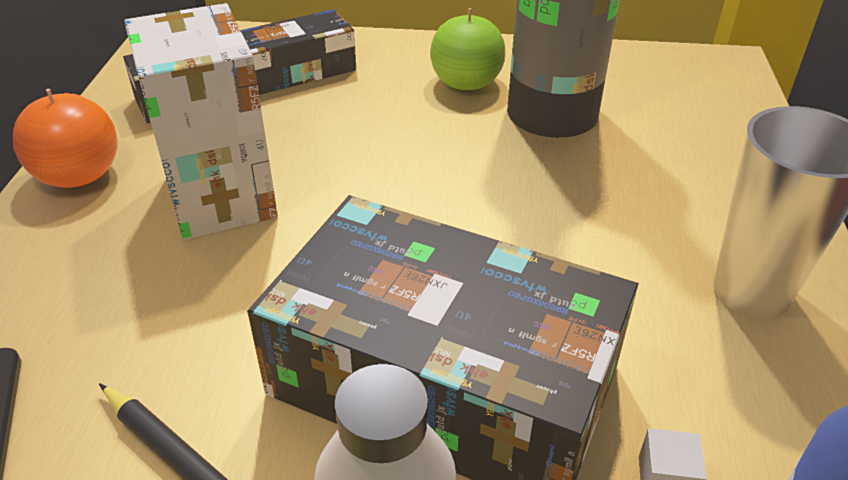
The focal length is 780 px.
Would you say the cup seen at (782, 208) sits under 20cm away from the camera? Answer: Nope
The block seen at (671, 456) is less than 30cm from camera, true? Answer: Nope
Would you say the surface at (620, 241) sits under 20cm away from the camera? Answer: Nope
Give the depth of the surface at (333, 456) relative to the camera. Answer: Looks like 26.7cm.
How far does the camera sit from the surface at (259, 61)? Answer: Around 64.8cm.
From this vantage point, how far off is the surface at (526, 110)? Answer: The camera is 61.6cm from the surface at (526, 110).
